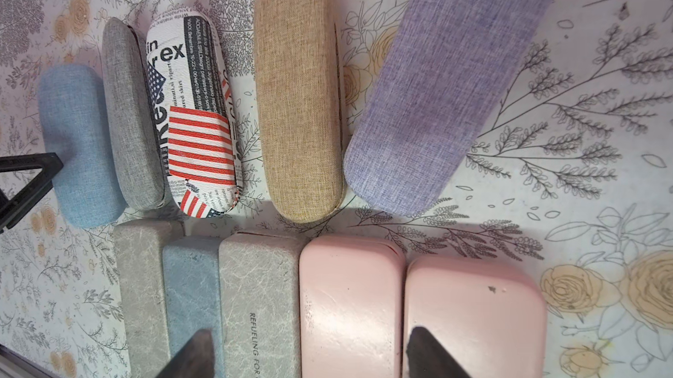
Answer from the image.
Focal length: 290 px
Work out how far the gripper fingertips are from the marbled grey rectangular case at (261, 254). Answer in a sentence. The gap between the jaw tips and the marbled grey rectangular case at (261, 254) is about 11.9 centimeters.
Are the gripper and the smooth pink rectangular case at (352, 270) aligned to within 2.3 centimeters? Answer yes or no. No
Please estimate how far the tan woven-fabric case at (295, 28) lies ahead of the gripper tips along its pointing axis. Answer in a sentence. Looking down the gripper's axis, the fingertips are behind the tan woven-fabric case at (295, 28) by 14.2 centimeters.
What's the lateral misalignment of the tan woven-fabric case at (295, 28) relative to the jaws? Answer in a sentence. The arm's lateral step to align the jaws with the tan woven-fabric case at (295, 28) is 1.1 centimeters left.
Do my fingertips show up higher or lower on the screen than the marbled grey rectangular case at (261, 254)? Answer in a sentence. In the frame, the fingertips appear lower than the marbled grey rectangular case at (261, 254).
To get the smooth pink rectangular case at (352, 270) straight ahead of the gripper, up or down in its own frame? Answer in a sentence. In the gripper's frame, pointing straight at the smooth pink rectangular case at (352, 270) requires the gripper to move down.
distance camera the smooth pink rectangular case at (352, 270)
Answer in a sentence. Looking through the camera, the smooth pink rectangular case at (352, 270) is about 18.7 centimeters away.
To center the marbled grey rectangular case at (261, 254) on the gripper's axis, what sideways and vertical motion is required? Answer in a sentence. The in-plane displacement from the gripper axis to the marbled grey rectangular case at (261, 254) amounts to 3.6 centimeters left and 4.6 centimeters down.
